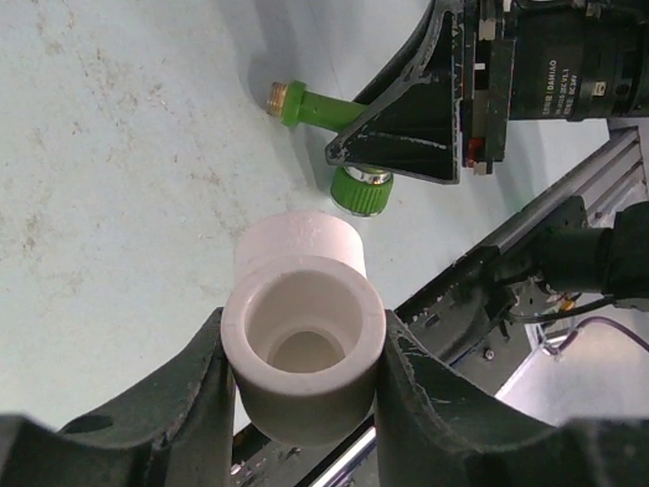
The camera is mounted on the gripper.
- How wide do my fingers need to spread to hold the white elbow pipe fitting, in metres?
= 0.034
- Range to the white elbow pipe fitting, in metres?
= 0.128
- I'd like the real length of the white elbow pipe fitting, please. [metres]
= 0.058
